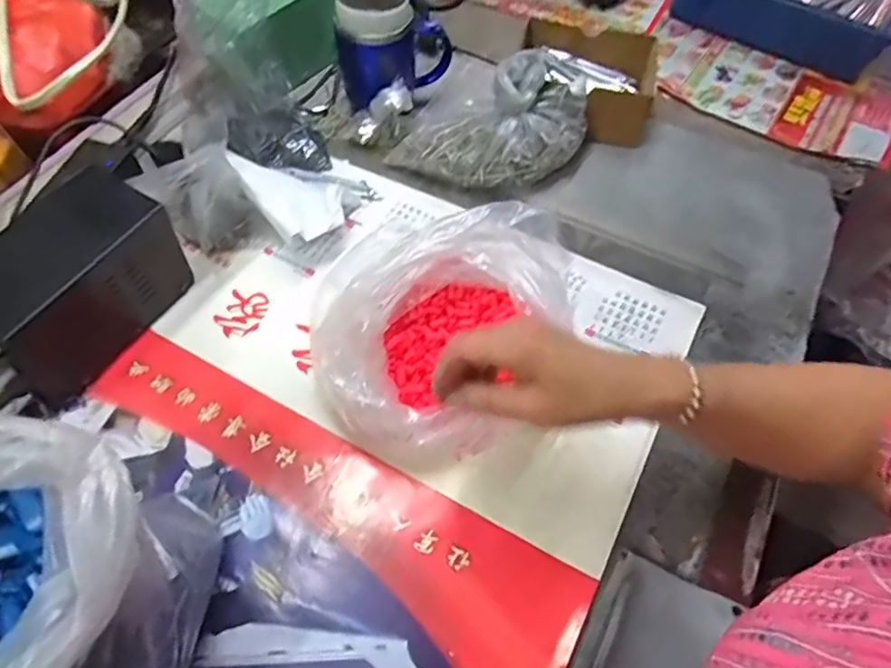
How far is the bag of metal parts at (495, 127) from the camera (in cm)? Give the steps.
Endpoints: (396, 167), (548, 53)
True span ~ 20.6 cm
Span in pixels = sqrt((548 - 396)**2 + (167 - 53)**2) = 190 px
Focal length ~ 560 px
Depth = focal length * true span / span in pixels = 560 * 20.6 / 190 = 60.7 cm
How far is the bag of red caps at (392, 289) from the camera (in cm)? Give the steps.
Endpoints: (440, 218), (440, 464)
True span ~ 20.9 cm
Span in pixels = 464 - 218 = 246 px
Depth = focal length * true span / span in pixels = 560 * 20.9 / 246 = 47.6 cm
